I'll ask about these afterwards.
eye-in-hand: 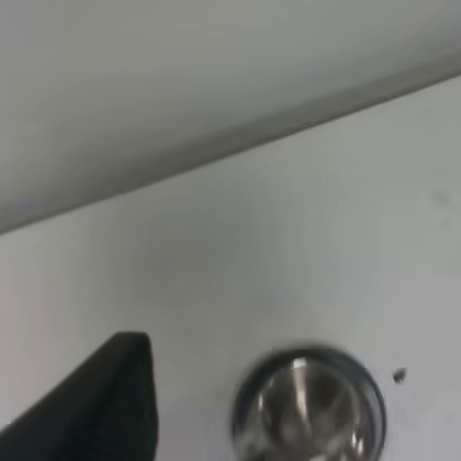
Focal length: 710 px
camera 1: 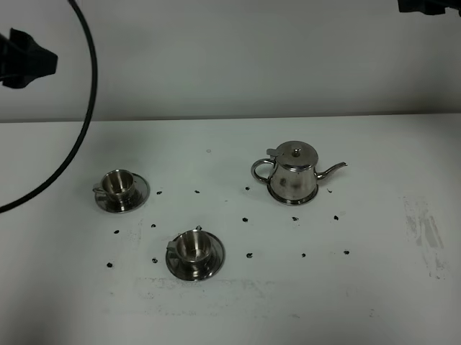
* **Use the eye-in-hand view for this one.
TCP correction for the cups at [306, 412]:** 1 cm to the left, then 22 cm down
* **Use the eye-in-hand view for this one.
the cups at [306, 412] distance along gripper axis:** 24 cm
